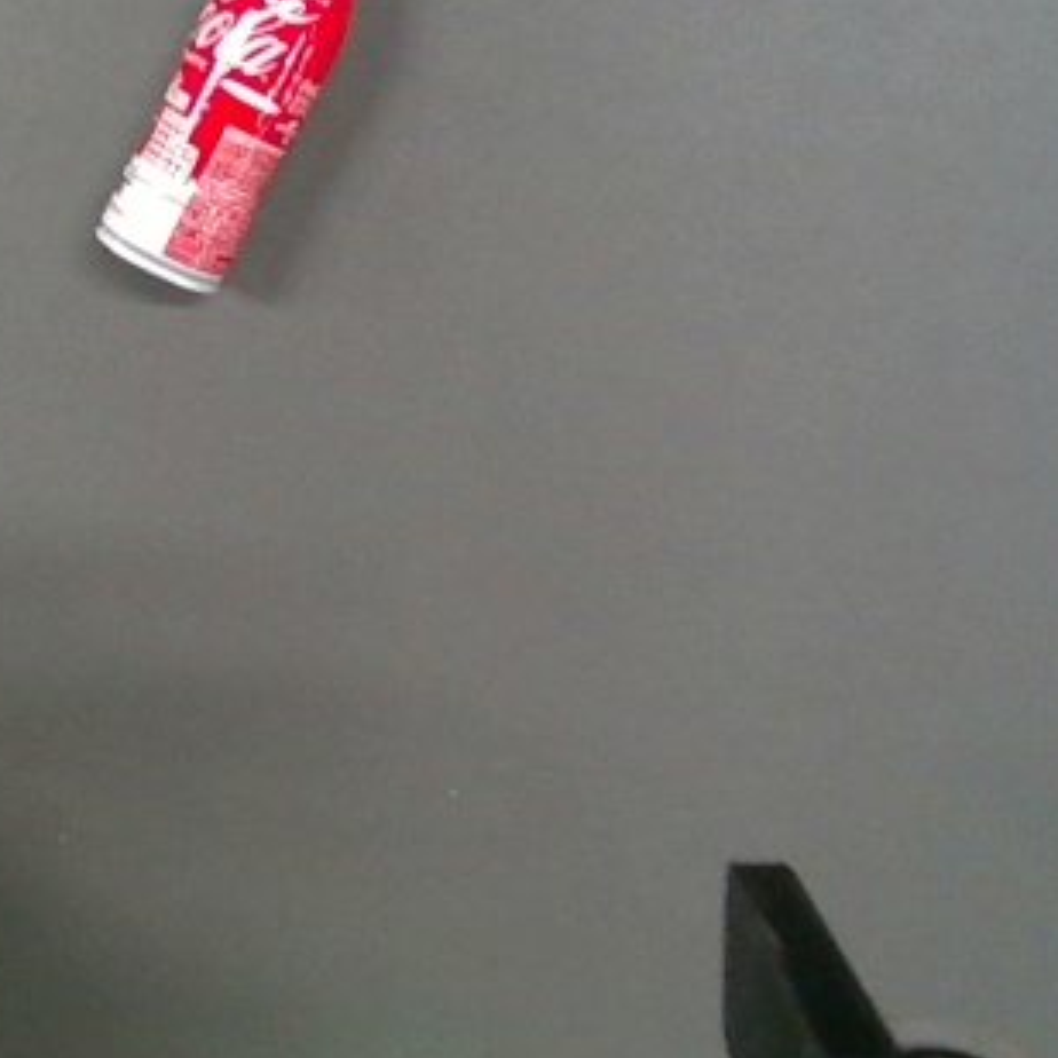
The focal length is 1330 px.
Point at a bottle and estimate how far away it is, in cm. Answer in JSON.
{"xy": [262, 46], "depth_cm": 48.4}
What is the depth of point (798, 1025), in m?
0.108
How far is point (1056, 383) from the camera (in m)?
0.543
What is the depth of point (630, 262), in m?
0.541
